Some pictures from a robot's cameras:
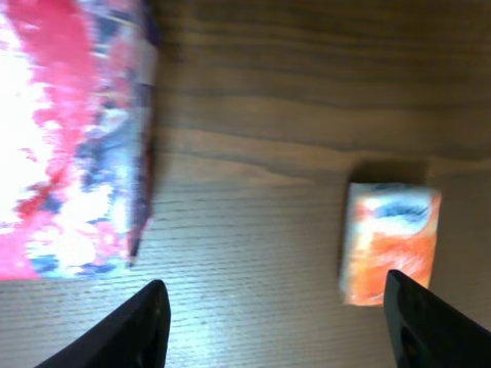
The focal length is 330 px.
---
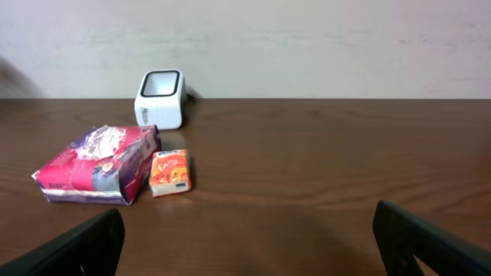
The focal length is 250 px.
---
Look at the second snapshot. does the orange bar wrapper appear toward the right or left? left
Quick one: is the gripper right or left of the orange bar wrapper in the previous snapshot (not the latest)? left
